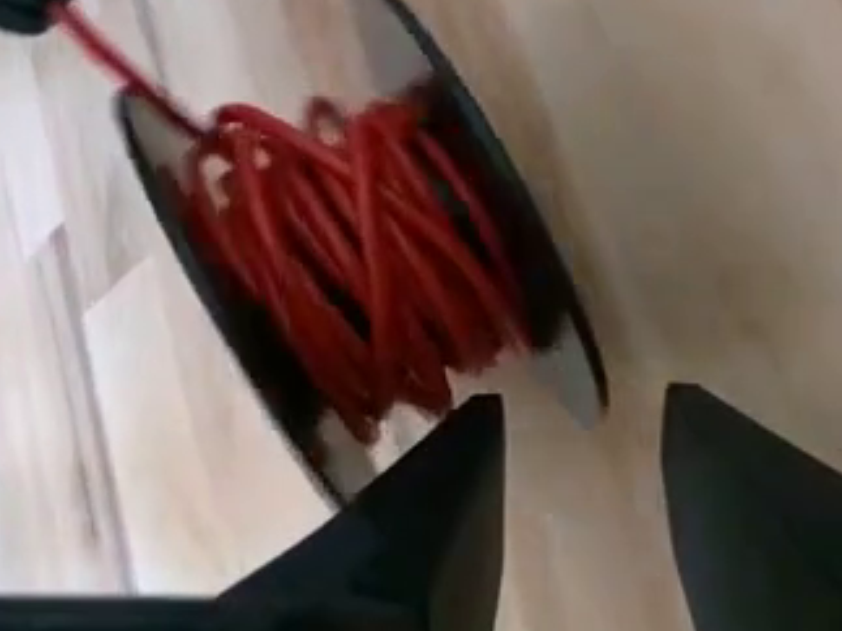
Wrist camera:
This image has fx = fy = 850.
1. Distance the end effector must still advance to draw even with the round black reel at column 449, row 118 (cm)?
1.9 cm
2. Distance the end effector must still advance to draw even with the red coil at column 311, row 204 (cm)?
1.1 cm
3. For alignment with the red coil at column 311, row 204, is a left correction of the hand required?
yes
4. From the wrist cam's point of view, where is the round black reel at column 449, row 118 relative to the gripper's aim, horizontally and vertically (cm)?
left by 2.0 cm, then up by 3.7 cm
